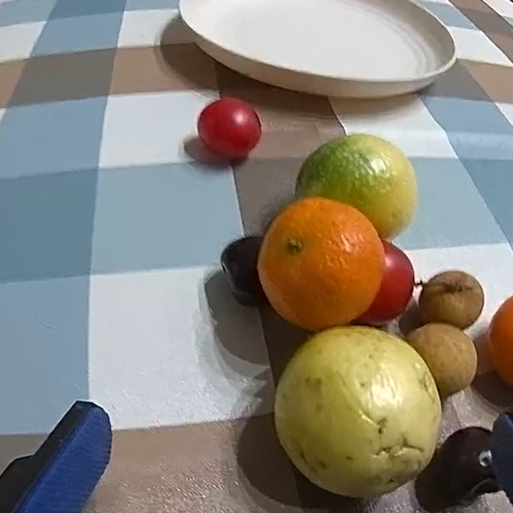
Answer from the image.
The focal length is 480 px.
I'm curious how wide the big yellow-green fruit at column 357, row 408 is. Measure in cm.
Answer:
4.6 centimetres
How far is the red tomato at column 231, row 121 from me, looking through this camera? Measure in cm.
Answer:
21.6 centimetres
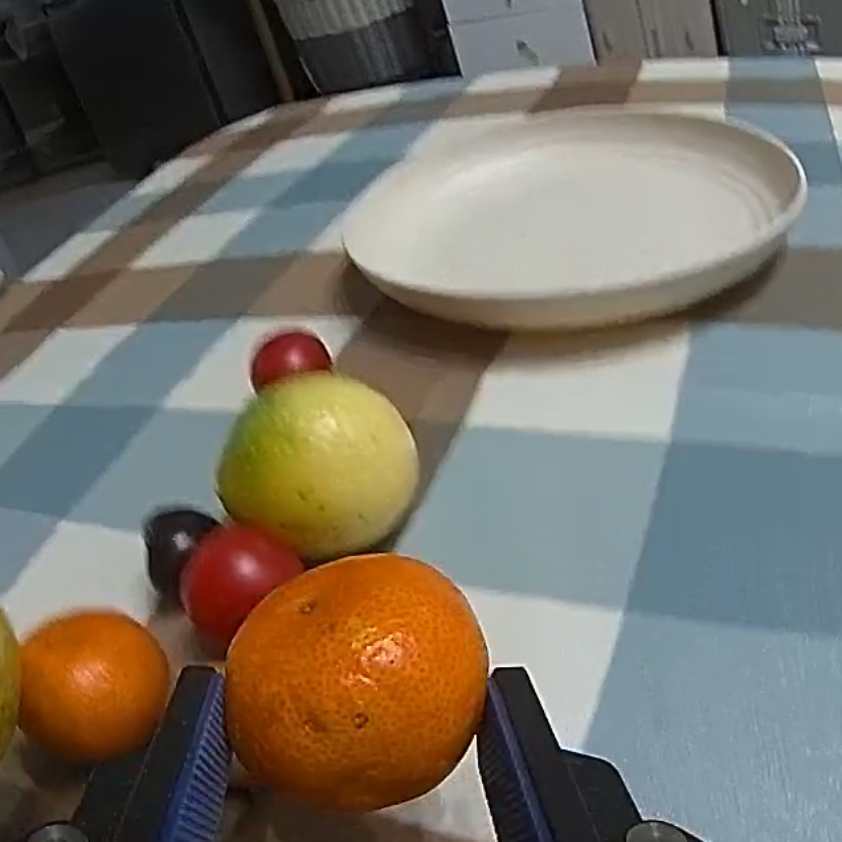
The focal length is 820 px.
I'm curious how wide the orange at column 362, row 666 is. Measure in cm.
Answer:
3.7 centimetres
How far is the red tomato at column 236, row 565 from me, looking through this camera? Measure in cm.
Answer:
19.4 centimetres
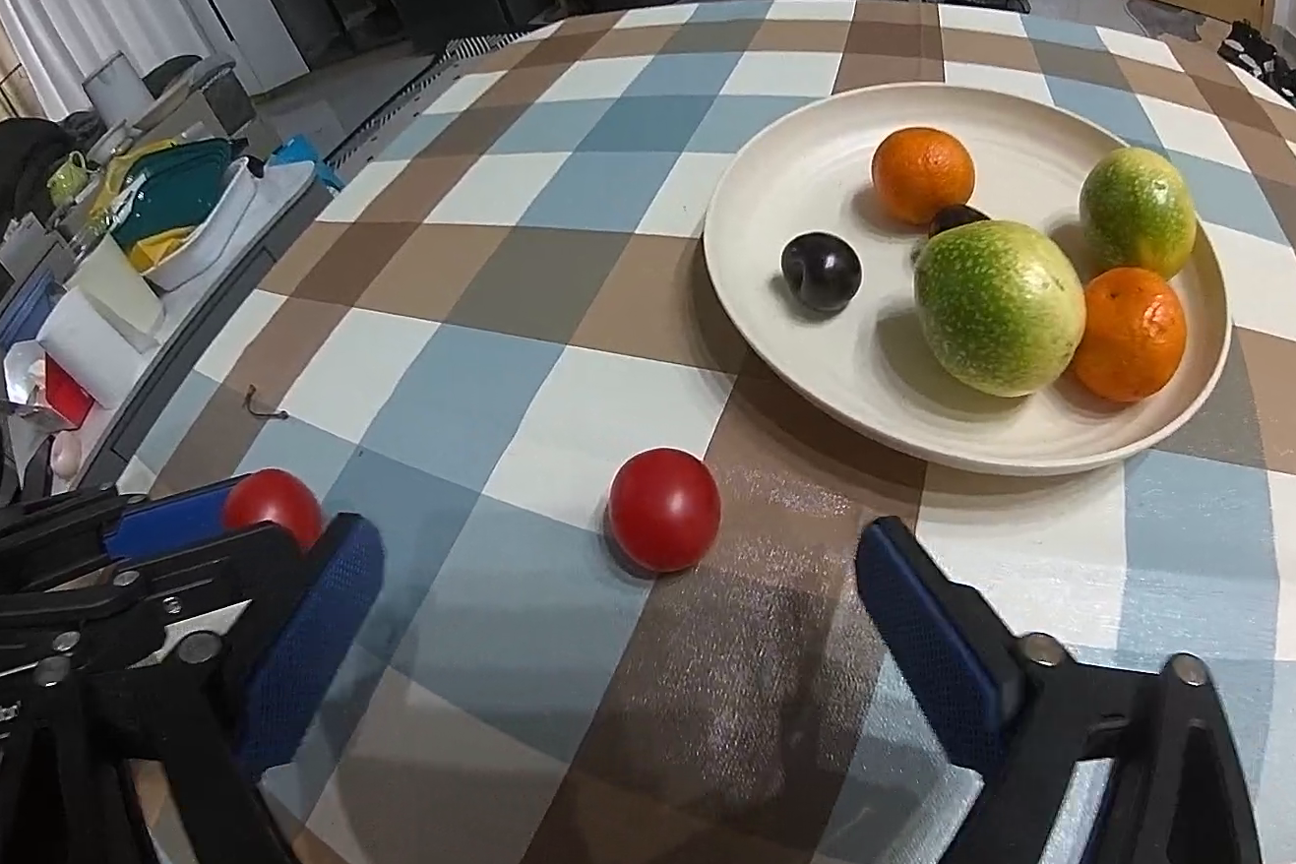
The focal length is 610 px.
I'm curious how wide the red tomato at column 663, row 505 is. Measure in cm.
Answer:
2.8 centimetres
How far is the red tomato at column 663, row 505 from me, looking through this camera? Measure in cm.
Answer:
14.5 centimetres
